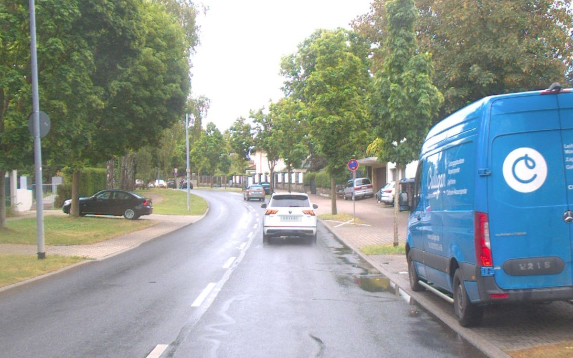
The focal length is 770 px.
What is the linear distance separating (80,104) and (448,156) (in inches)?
667

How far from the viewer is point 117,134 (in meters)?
36.8

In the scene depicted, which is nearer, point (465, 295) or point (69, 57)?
point (465, 295)

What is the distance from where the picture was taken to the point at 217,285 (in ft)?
45.2

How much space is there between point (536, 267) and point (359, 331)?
2184 mm

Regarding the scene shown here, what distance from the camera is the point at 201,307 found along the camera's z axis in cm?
1111

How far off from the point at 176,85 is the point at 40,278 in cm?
2003

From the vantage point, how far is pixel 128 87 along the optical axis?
31374 millimetres

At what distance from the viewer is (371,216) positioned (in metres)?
42.7

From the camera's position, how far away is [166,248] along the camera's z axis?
23341mm

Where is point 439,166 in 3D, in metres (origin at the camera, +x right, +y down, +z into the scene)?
(2.14, -0.16, 10.78)

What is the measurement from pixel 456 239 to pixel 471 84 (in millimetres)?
24288

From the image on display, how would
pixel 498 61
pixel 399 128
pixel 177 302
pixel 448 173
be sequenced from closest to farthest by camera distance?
pixel 448 173
pixel 177 302
pixel 399 128
pixel 498 61

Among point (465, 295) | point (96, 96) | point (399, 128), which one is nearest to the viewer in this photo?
point (465, 295)

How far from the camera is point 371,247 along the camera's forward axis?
22195 millimetres

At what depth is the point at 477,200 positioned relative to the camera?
851cm

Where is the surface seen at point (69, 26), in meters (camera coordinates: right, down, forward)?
(-6.57, -4.41, 23.63)

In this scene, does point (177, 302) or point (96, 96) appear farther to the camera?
point (96, 96)

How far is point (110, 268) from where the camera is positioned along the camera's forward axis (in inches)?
681

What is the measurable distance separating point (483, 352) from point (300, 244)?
17553 millimetres

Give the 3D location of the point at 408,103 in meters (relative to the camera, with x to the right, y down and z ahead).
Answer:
(3.36, -1.99, 21.34)

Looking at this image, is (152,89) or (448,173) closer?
(448,173)

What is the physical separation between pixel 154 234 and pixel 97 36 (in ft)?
25.6
